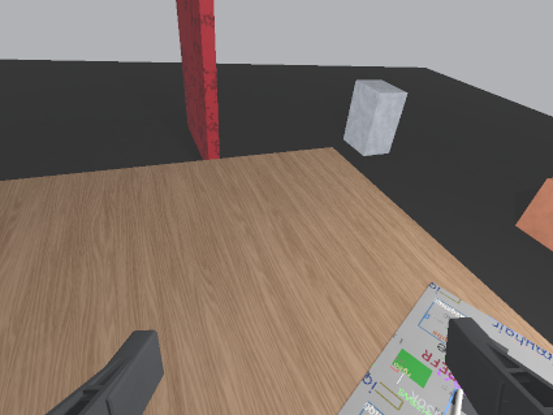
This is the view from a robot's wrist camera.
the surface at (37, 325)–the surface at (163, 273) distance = 15 centimetres
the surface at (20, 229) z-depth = 53 centimetres
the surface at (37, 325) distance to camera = 40 centimetres
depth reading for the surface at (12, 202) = 58 centimetres
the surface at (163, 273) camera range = 47 centimetres
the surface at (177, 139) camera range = 237 centimetres
